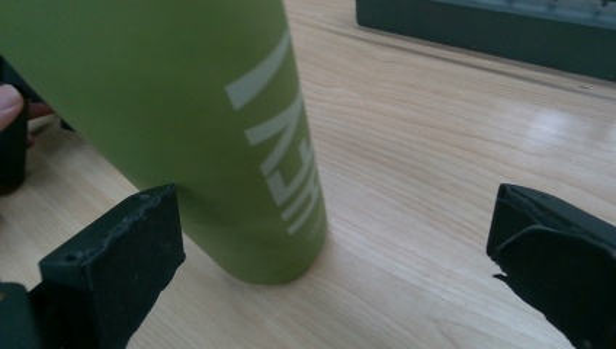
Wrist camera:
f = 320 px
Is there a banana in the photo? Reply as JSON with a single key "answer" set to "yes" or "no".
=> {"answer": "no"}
Which is the more faraway one, pixel (269, 211) or pixel (148, 162)?
=> Pixel (269, 211)
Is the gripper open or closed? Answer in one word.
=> Open
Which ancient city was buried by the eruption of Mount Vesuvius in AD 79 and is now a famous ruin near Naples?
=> Pompeii
Tell me how far it is between pixel (372, 194) and the bottle at (180, 124). Measure in mm.
=> Roughly 143 millimetres
Depth estimate for the bottle at (180, 124), please. Measure in mm.
=> Roughly 86 millimetres
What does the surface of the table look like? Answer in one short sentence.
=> It is light-coloured with a wood-grain pattern.
